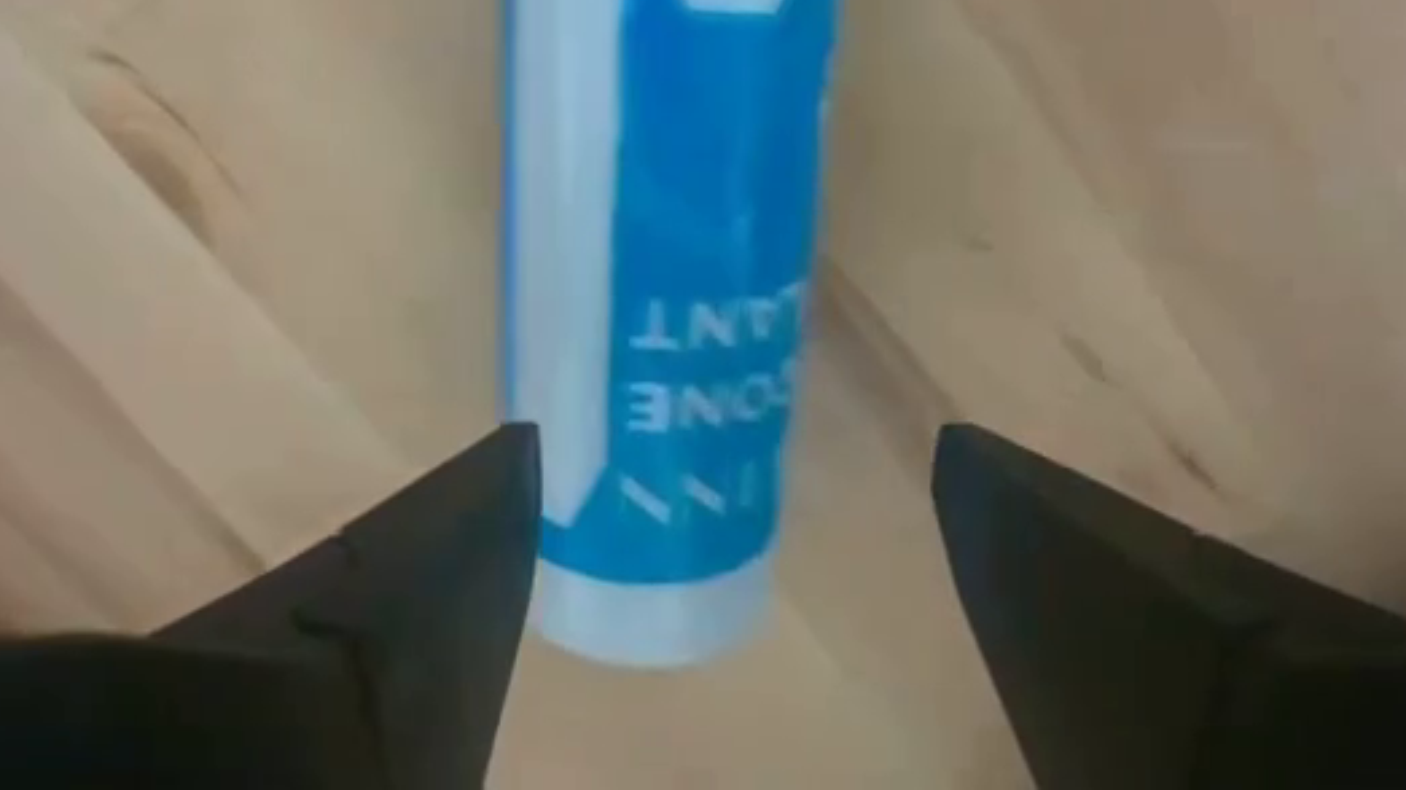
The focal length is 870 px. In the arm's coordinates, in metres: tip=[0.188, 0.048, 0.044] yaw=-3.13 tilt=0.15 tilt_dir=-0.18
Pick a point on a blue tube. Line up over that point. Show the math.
Blue tube: pixel (678, 227)
Going straight down, the gripper lands at: (757, 396)
Gap right in the picture ~ -0.012 m
Gap up in the picture ~ 0.025 m
Picture right, in the arm's axes = (cos(yaw), sin(yaw)) = (cos(-3.13), sin(-3.13)) = (-1.000, -0.012)
Picture up, in the arm's axes = (-sin(yaw), cos(yaw)) = (0.012, -1.000)
Move = gap right * picture right + gap up * picture up = -0.012 * (-1.000, -0.012) + 0.025 * (0.012, -1.000) = (0.012, -0.025) m
Target = tip + move = (0.188, 0.048) + (0.012, -0.025) = (0.200, 0.023) m
Distance to move = sqrt(0.012**2 + (-0.025)**2) = 0.028 m
Lined up before the move (within 0.02 m)? 0.028 >= 0.02, so no
